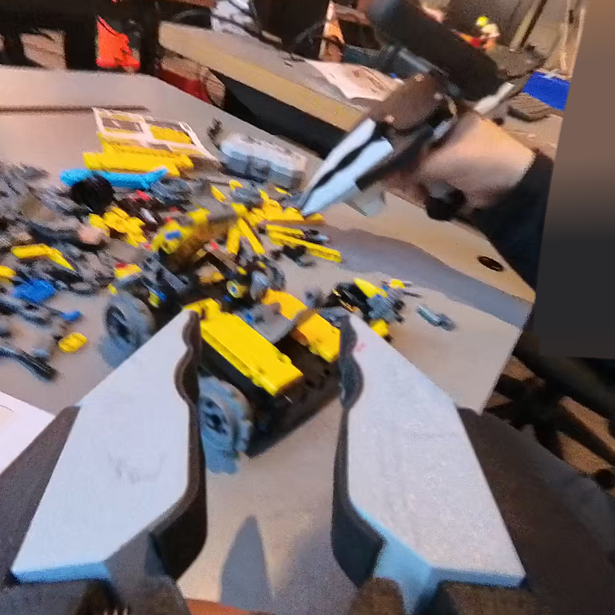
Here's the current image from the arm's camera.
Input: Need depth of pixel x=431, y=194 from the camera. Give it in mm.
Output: Somewhere near 454 mm.
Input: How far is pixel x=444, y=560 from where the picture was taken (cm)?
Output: Roughly 6 cm.
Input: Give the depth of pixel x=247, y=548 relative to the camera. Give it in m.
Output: Maybe 0.18 m.
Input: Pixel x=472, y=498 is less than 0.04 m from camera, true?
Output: No.
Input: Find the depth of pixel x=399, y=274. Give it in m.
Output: Estimated at 0.45 m.
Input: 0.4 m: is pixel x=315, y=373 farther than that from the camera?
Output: No.
